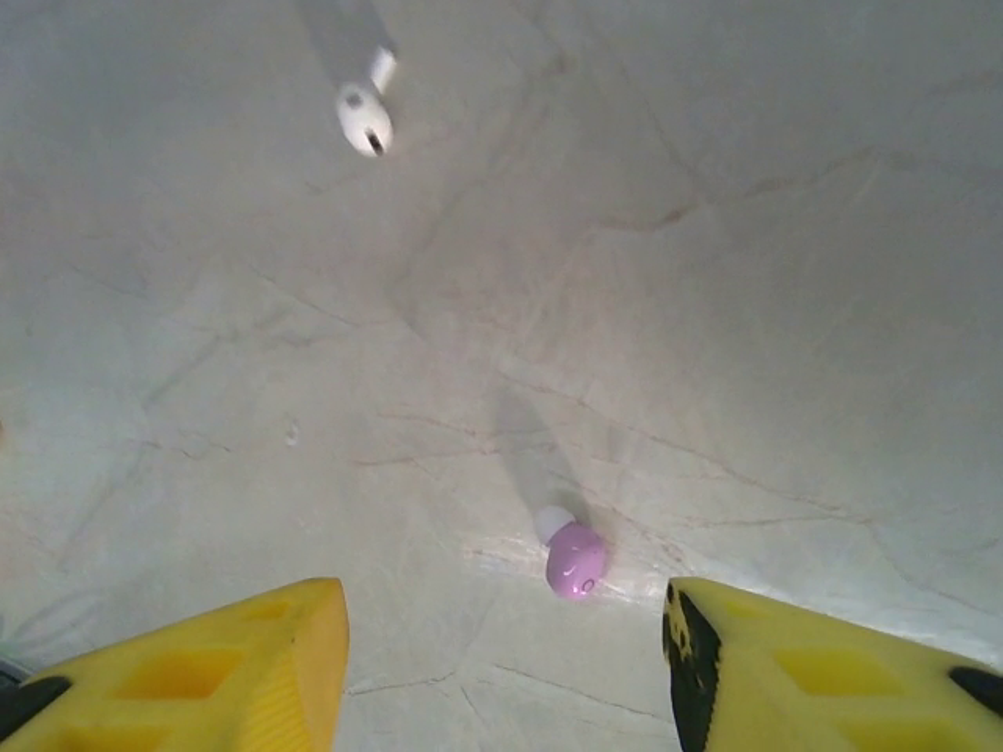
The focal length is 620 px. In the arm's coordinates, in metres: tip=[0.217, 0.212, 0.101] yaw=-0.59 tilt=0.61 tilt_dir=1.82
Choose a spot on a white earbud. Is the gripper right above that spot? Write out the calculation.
White earbud: at (367, 126)
Spot straight below the gripper: (652, 483)
Offset right in the picture: about -0.083 m
Offset up in the picture: about 0.107 m
Picture right, in the arm's axes = (cos(yaw), sin(yaw)) = (cos(-0.59), sin(-0.59)) = (0.831, -0.556)
Picture up, in the arm's axes = (-sin(yaw), cos(yaw)) = (0.556, 0.831)
Move = offset right * picture right + offset up * picture up = -0.083 * (0.831, -0.556) + 0.107 * (0.556, 0.831) = (-0.009, 0.135) m
Target = tip + move = (0.217, 0.212) + (-0.009, 0.135) = (0.208, 0.347) m
Length of the move = sqrt((-0.009)^2 + 0.135^2) = 0.135 m
Lined up (within 0.02 m)? 0.135 >= 0.02, so no
